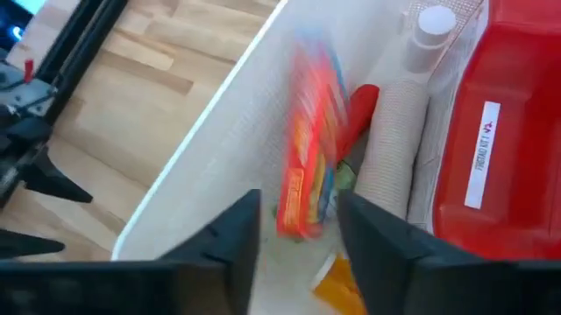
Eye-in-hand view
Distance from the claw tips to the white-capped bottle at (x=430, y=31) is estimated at 25 cm.
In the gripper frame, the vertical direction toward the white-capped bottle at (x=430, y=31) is up.
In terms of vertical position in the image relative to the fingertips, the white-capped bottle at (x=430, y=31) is further up.
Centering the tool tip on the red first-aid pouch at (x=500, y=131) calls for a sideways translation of 12 cm right.
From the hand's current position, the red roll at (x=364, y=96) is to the right.
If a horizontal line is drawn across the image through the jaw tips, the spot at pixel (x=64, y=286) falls below it.
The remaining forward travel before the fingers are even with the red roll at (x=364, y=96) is 20 cm.
